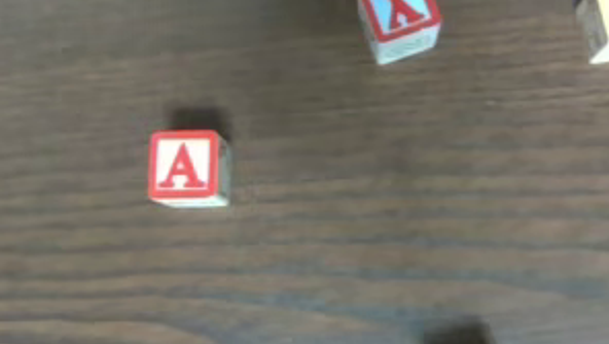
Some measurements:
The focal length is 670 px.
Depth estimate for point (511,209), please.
About 306 mm

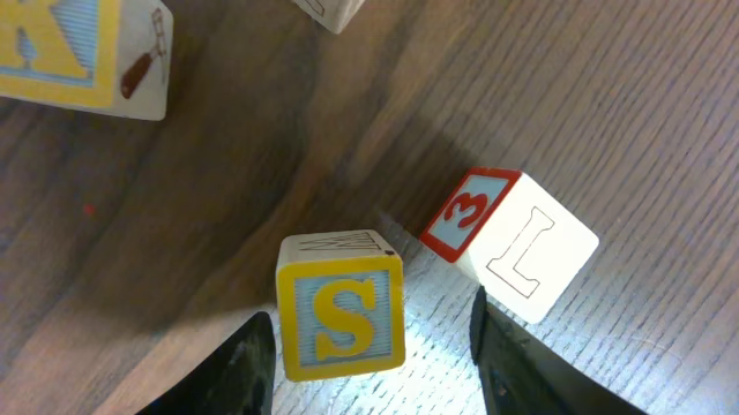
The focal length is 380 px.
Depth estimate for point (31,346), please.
About 106 mm

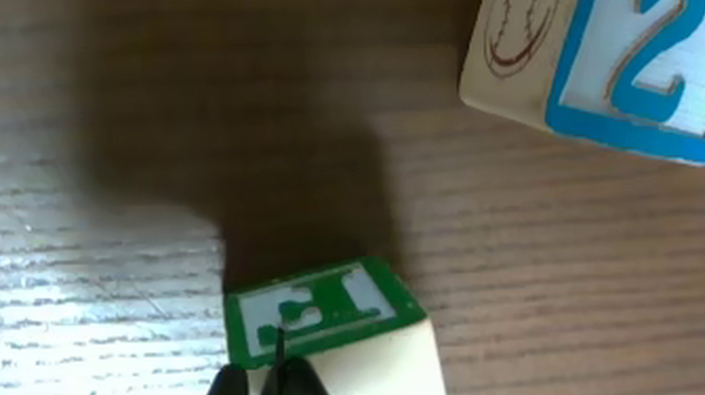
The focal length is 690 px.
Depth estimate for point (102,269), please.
About 116 mm

